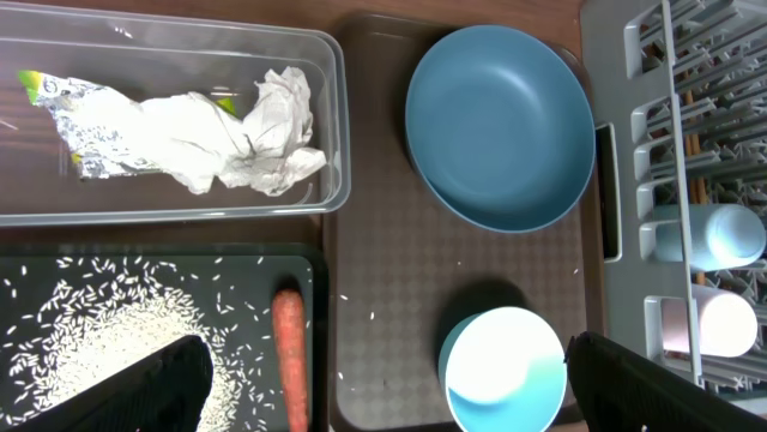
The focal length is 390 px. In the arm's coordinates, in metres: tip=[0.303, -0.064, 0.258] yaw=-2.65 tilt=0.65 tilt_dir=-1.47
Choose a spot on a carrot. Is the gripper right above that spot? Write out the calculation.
Carrot: pixel (285, 304)
Going straight down, the gripper lands at: (301, 294)
Error right in the picture ≈ -0.015 m
Error up in the picture ≈ -0.007 m
Picture right, in the arm's axes = (cos(yaw), sin(yaw)) = (cos(-2.65), sin(-2.65)) = (-0.882, -0.472)
Picture up, in the arm's axes = (-sin(yaw), cos(yaw)) = (0.472, -0.882)
Move = error right × picture right + error up × picture up = -0.015 × (-0.882, -0.472) + (-0.007) × (0.472, -0.882) = (0.010, 0.013) m
Goal = tip + move = (0.303, -0.064) + (0.010, 0.013) = (0.313, -0.051) m
Length of the move = √(0.010² + 0.013²) = 0.016 m
Lined up (within 0.02 m)? 0.016 < 0.02, so yes
